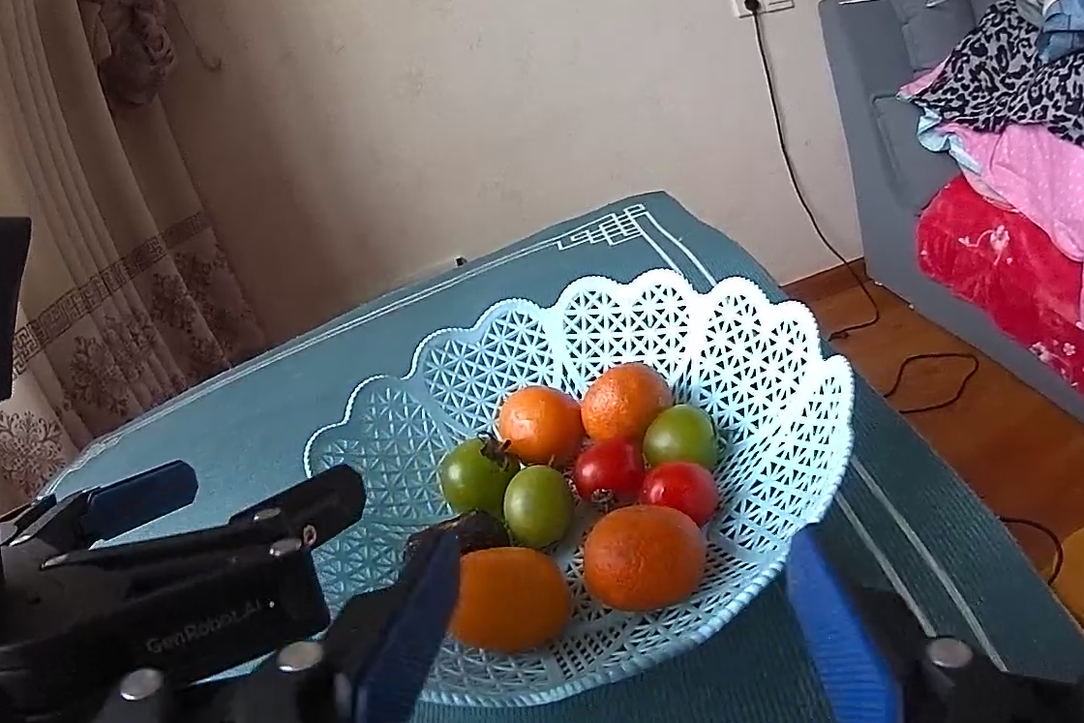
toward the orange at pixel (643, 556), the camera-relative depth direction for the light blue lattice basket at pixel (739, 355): closer
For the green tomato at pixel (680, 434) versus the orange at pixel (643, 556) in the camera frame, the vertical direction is up.
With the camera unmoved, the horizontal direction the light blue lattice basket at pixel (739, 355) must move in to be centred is left.
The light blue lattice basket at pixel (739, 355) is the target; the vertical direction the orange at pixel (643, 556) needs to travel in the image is up.
